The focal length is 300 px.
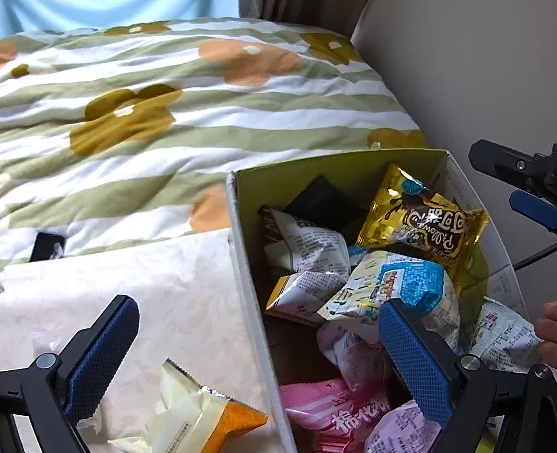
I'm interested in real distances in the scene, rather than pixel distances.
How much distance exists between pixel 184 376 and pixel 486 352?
0.945 ft

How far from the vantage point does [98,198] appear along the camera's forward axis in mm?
527

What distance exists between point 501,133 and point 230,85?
786 mm

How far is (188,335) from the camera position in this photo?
0.959 ft

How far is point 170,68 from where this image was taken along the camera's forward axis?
2.374ft

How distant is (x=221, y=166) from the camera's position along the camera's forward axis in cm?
63.5

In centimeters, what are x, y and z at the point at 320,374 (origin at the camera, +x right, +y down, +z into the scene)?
(4.8, 16.3, 29.7)

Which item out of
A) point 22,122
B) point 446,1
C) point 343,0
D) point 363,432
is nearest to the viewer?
point 363,432

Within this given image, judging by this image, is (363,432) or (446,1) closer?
(363,432)

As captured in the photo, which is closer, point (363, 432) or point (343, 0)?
point (363, 432)

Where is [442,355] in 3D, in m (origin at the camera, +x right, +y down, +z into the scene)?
(0.053, 0.041, 0.078)

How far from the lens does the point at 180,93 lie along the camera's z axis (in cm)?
70.2

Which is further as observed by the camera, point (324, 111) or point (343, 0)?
point (343, 0)

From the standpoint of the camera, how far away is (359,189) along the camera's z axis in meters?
0.310

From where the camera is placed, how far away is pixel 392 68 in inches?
39.71

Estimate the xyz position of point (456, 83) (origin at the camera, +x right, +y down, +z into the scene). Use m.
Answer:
(0.573, -0.442, 0.735)

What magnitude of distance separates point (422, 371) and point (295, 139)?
27.82 inches

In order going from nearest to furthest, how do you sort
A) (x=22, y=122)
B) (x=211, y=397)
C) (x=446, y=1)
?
(x=211, y=397)
(x=22, y=122)
(x=446, y=1)

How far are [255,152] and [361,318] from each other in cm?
54.8

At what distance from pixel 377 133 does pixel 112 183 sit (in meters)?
0.703

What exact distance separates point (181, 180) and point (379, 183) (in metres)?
0.423

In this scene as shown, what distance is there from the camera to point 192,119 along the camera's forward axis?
0.678 metres

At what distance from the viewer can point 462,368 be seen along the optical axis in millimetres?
69
